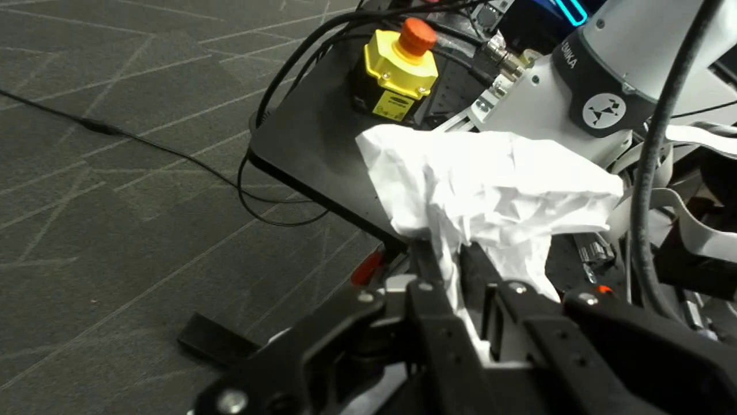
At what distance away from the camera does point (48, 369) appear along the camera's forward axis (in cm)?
82.8

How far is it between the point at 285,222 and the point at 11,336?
0.667 metres

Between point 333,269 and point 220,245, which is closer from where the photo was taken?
point 220,245

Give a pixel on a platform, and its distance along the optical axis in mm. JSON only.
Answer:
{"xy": [322, 162], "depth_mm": 416}

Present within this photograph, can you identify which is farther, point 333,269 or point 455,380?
point 333,269

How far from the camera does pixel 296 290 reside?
3.810ft

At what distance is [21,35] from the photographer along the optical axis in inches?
48.93

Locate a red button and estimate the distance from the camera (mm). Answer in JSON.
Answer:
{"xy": [417, 35], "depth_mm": 437}

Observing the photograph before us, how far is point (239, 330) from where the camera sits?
103.0 cm

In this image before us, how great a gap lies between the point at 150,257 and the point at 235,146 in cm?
45.8

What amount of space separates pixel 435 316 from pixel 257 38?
5.991 feet

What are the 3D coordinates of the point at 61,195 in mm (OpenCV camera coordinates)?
(-752, -35, 1028)

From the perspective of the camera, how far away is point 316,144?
426 mm

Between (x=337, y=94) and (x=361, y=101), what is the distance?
30 mm

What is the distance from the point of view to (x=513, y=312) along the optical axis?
0.117 metres

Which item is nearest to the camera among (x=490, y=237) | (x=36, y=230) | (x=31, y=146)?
(x=490, y=237)

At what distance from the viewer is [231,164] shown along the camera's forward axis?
51.21 inches

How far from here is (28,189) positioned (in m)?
1.002

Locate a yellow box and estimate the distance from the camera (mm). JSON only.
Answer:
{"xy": [402, 75], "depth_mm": 455}

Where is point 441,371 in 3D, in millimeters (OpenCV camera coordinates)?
(14, 32, 84)
